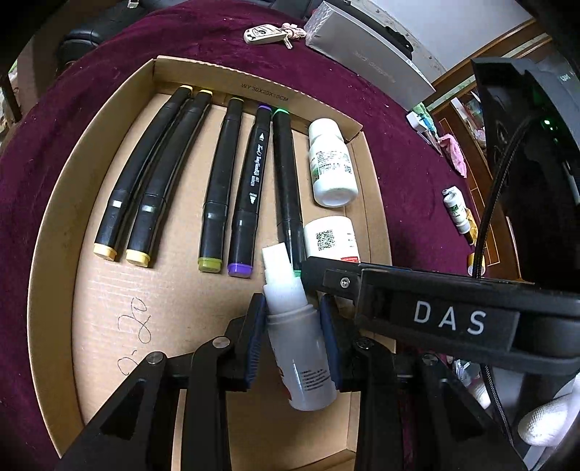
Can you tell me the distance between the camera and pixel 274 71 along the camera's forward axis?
0.708 feet

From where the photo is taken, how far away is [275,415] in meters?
0.110

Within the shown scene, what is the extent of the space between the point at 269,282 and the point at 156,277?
0.063 m

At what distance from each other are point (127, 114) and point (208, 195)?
0.095 meters

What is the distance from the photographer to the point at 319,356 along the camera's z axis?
102mm

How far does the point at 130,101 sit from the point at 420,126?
20.26 inches

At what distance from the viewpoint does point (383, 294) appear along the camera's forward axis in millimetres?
70

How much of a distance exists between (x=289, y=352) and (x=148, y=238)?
3.60 inches

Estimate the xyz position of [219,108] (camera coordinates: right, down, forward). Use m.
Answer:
(-0.060, -0.114, 0.156)

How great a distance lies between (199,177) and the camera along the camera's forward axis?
0.131m

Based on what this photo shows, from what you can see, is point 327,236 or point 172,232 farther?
point 327,236

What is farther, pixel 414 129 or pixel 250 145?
pixel 414 129

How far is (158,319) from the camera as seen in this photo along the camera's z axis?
9.8 centimetres

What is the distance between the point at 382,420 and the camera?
4.2 centimetres

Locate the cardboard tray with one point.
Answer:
[55, 232]

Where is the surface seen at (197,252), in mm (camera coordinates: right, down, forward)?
(-53, 5, 119)

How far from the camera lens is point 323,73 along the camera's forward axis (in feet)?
0.900

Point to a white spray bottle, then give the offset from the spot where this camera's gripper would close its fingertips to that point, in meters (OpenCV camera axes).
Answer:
[303,358], offset (0.007, 0.022, -0.031)

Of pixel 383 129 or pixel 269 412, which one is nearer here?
pixel 269 412
